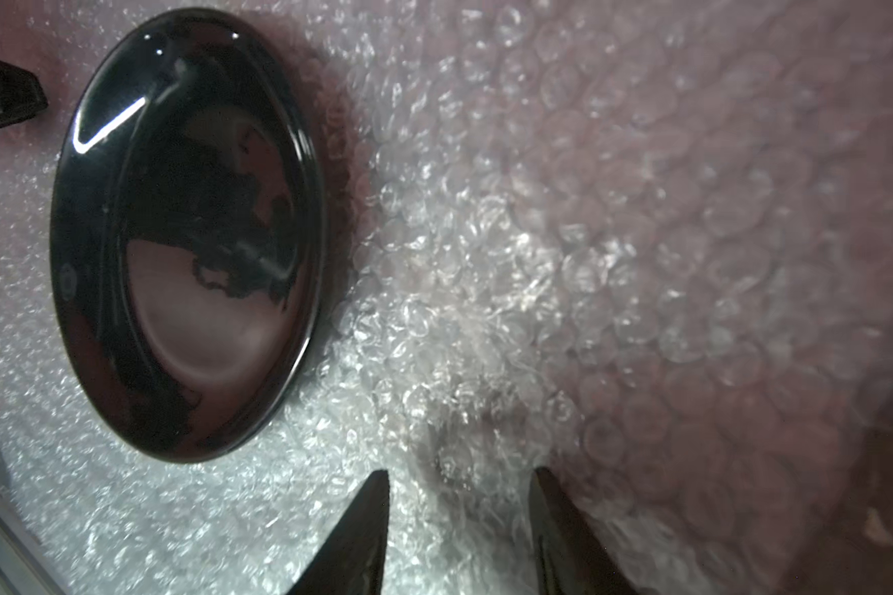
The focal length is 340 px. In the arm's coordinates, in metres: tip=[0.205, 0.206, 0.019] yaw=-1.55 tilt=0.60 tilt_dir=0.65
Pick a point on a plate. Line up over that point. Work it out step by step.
Plate: at (185, 232)
Spot straight below the gripper: (468, 477)
Offset right in the image ≈ -0.120 m
Offset up in the image ≈ 0.076 m
Image right, in the arm's axes = (cos(yaw), sin(yaw)) = (cos(-1.55), sin(-1.55)) = (0.021, -1.000)
Image up, in the arm's axes = (-sin(yaw), cos(yaw)) = (1.000, 0.021)
Move = offset right × image right + offset up × image up = -0.120 × (0.021, -1.000) + 0.076 × (1.000, 0.021) = (0.073, 0.122) m
New position = tip + move = (0.205, 0.206) + (0.073, 0.122) = (0.278, 0.328) m
Distance to move = √(0.073² + 0.122²) = 0.142 m
Lined up before the move (within 0.02 m)? 0.142 ≥ 0.02, so no
